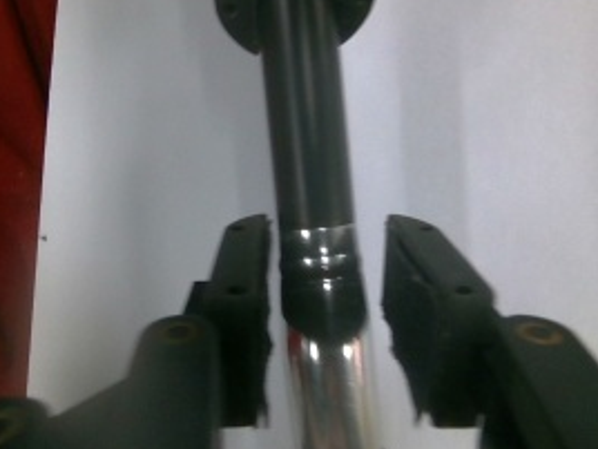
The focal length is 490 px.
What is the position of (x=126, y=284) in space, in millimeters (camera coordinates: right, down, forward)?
(-60, 21, 166)

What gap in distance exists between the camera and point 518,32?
163 mm

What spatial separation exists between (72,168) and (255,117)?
2.68 inches

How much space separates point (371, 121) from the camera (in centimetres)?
16.5

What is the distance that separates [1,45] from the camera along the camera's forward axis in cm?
21.5

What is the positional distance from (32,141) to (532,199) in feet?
0.652

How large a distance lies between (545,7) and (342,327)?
0.457ft

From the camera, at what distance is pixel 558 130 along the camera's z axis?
16.0 cm

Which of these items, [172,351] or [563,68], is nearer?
[172,351]

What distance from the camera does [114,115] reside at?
17.1 cm

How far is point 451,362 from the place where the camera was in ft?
0.231

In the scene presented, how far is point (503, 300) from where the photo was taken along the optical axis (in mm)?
158

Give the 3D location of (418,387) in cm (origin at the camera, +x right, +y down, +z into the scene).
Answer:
(1.9, 2.6, 7.9)

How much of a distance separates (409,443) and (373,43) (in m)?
0.133

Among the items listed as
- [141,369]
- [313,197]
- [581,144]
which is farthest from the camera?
[581,144]

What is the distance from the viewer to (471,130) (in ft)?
0.532

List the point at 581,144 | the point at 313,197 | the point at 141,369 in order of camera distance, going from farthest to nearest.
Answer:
the point at 581,144 > the point at 313,197 > the point at 141,369

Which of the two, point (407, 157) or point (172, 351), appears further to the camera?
point (407, 157)

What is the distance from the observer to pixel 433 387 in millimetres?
72

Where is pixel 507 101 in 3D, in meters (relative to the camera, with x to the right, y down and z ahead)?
(0.069, -0.041, 0.162)

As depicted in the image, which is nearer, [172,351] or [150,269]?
[172,351]

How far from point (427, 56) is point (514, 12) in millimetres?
32

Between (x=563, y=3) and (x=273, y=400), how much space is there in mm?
164
